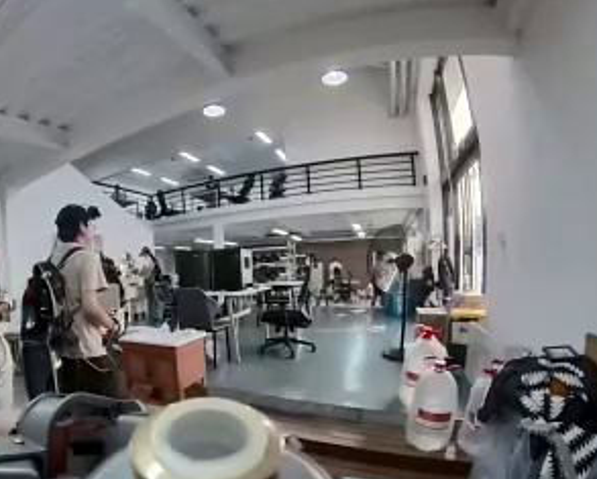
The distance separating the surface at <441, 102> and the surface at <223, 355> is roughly 19 feet.
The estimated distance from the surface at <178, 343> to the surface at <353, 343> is 8 feet.
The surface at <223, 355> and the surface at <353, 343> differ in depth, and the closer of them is the surface at <223, 355>.
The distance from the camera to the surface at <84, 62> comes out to 6 feet.
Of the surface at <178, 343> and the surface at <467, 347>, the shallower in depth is the surface at <178, 343>.
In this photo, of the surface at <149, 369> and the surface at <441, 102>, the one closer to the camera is the surface at <149, 369>.
